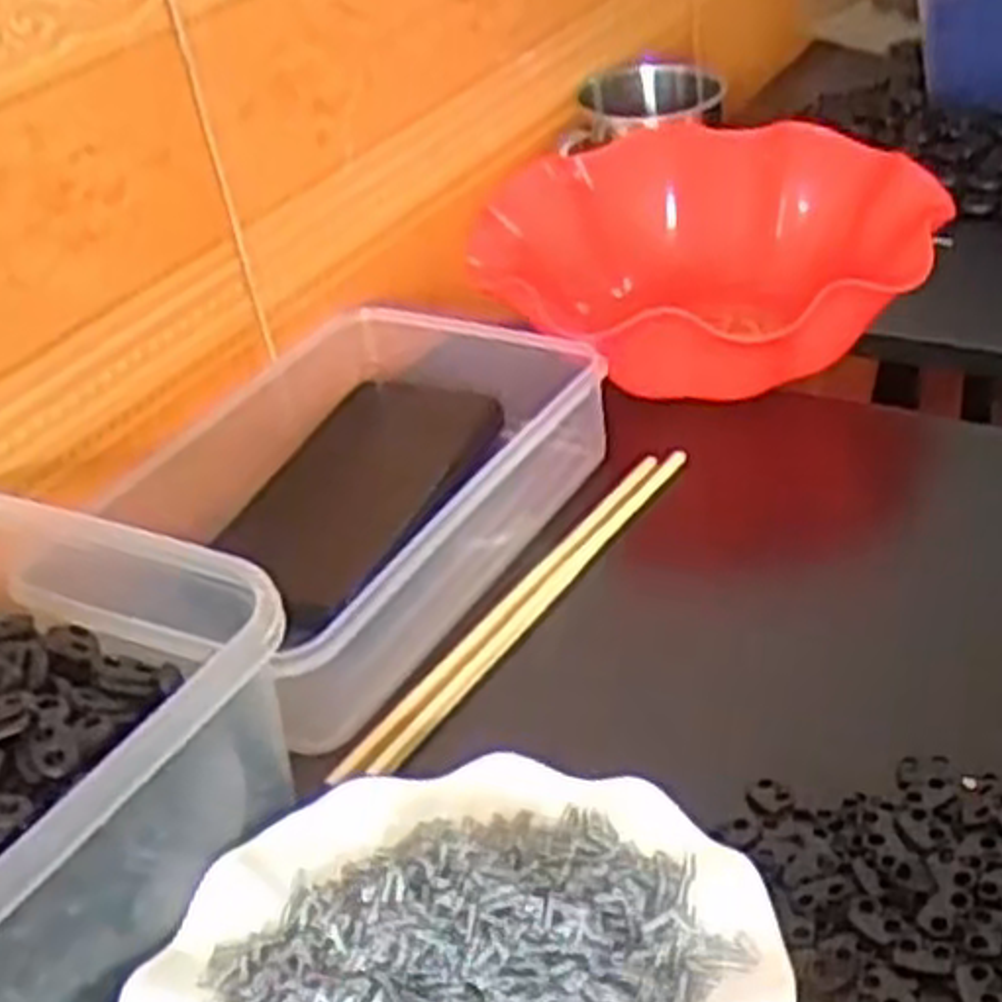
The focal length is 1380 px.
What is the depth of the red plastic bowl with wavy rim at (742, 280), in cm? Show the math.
Edges: (469, 262), (936, 262)
Real size ≈ 23.6 cm
Size in the image = 936 - 469 = 467 px
Distance = focal length · real size / size in the image = 1380 · 23.6 / 467 = 69.7 cm
